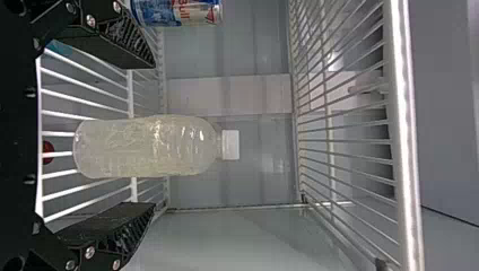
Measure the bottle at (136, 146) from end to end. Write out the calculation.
True size ~ 15.2 cm
Opposite edges: (73, 148), (237, 144)
Size in the image = sqrt((237 - 73)**2 + (148 - 144)**2) = 164 px
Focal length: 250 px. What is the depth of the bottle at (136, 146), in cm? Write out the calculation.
Depth = focal length * true size / size in the image = 250 * 15.2 / 164 = 23.2 cm
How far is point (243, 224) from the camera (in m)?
0.398
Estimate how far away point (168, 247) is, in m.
0.318
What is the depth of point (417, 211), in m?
0.182
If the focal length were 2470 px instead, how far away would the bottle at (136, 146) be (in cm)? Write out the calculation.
Depth = focal length * true size / size in the image = 2470 * 15.2 / 164 = 228.9 cm
